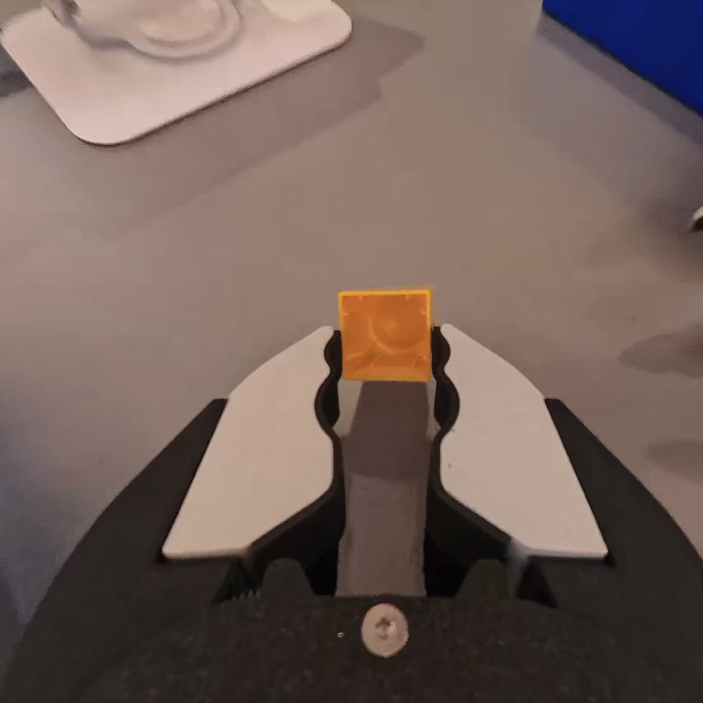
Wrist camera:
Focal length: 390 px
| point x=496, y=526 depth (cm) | 6.2 |
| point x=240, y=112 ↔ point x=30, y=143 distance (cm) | 13.5 |
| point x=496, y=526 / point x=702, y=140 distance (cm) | 35.2 |
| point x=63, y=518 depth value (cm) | 18.5 |
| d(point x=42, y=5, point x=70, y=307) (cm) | 29.4 |
